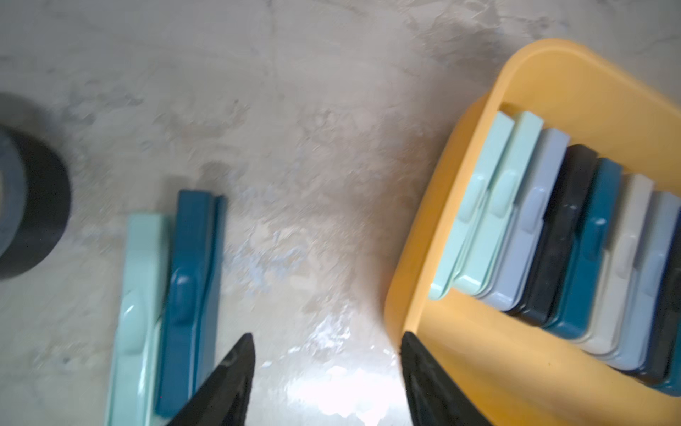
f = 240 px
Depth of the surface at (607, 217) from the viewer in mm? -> 187
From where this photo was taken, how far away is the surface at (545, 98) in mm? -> 181
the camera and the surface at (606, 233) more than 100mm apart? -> Yes.
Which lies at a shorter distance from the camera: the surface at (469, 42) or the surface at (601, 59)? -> surface at (601, 59)
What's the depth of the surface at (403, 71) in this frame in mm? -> 218
